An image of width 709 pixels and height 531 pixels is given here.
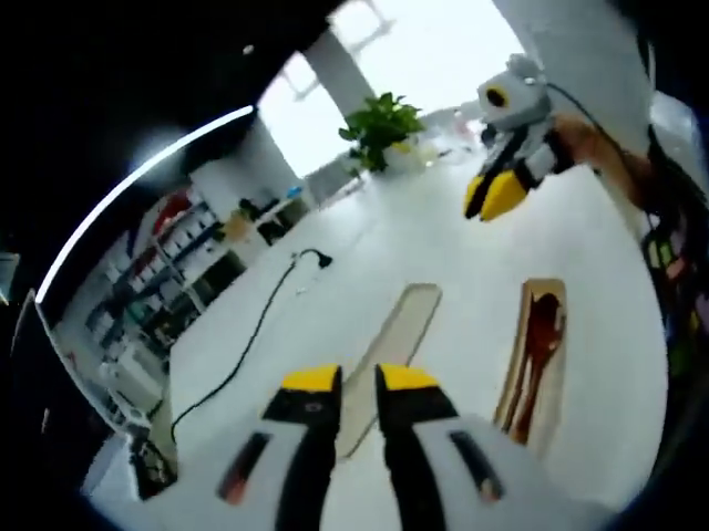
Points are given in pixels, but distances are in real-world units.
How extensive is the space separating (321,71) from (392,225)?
9.799ft

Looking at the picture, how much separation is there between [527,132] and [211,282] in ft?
12.265

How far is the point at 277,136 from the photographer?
3587mm

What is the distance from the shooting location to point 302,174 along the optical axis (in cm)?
391.4

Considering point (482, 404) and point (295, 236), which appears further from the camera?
point (295, 236)

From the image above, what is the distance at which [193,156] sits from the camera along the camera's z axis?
3603 millimetres

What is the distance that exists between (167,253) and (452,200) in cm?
483.1

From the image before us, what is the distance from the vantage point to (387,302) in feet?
1.040

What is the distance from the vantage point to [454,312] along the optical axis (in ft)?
0.798

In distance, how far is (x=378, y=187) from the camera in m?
0.913

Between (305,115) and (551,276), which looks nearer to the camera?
(551,276)

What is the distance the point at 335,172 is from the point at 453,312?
273.2 centimetres

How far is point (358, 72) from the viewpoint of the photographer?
2.046 meters

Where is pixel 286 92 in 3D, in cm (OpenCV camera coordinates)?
(-117.3, -268.6, 278.3)

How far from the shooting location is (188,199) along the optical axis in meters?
3.647

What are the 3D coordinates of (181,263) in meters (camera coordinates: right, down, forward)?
(-3.478, 0.024, 3.494)

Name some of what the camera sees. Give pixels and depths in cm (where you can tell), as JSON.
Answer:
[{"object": "lid", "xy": [391, 360]}, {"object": "table", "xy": [443, 238], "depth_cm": 37.5}, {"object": "wooden utensils", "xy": [540, 339], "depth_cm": 14.9}, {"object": "cutlery case", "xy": [535, 365], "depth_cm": 13.9}]

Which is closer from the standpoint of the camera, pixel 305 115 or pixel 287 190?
pixel 305 115
